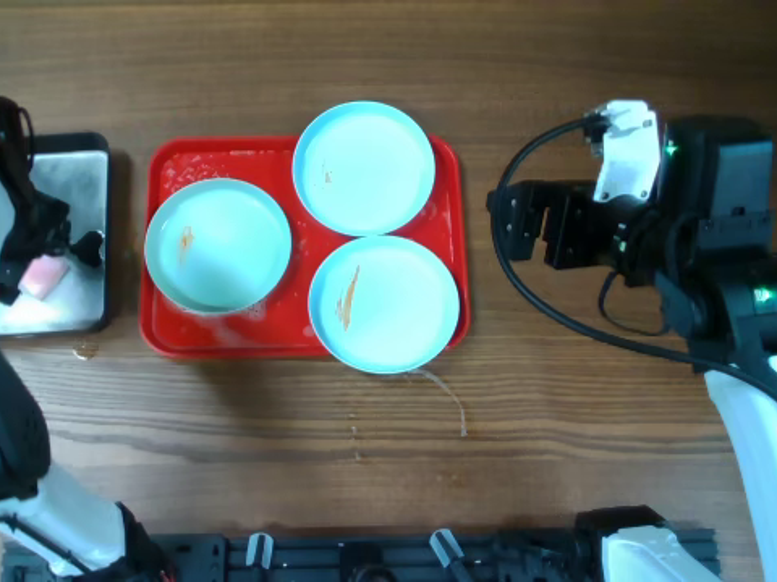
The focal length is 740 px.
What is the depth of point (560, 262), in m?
0.590
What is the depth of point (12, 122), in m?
0.697
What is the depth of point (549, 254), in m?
0.593
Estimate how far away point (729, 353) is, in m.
0.436
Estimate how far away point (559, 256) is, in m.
0.587
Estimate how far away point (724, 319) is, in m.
0.438
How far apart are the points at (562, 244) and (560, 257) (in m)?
0.011
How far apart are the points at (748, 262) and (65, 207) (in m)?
0.661
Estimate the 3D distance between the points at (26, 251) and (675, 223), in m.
0.601
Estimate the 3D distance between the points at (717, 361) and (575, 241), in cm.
16.7
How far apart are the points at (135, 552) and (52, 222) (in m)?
0.350
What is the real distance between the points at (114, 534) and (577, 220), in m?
0.483
